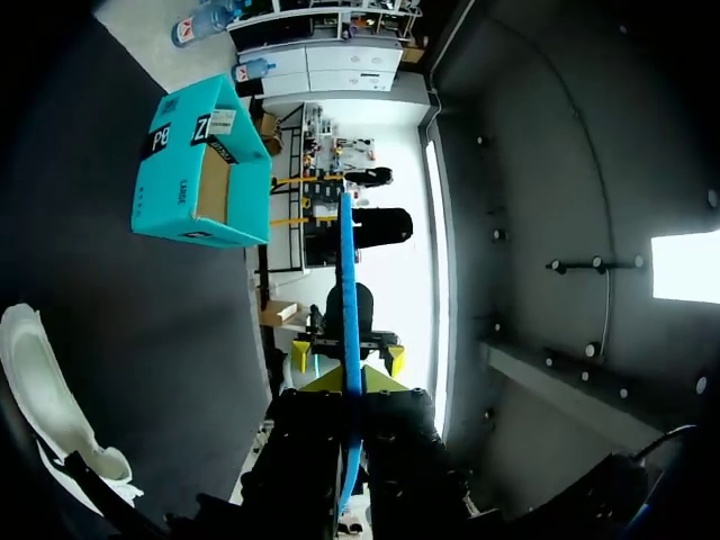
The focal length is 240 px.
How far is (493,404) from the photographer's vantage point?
9.392 ft

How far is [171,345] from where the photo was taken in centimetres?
36.1

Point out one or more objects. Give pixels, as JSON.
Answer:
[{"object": "insole", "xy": [350, 281]}, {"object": "shoebox", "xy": [203, 163]}]

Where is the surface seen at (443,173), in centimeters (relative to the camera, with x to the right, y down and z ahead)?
(119.3, -142.0, 294.0)

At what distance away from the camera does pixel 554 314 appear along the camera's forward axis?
1898mm

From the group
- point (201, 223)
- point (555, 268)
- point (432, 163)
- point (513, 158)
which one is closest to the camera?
point (201, 223)

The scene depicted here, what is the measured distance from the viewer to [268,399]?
91.7 centimetres

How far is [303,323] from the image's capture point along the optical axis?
8.999 feet

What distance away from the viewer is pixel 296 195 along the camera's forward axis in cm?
319.6

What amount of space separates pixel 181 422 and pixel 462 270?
3.283m

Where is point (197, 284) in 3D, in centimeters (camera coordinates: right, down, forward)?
(-40.1, 2.0, 49.7)

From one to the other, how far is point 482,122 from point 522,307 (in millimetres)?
2747

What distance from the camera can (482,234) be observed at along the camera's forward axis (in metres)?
3.032

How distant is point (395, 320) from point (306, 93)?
135.20 inches

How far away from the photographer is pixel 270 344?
9.631ft

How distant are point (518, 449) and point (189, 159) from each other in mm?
3997

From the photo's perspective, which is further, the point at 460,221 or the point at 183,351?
the point at 460,221

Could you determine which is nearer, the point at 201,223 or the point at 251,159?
the point at 201,223
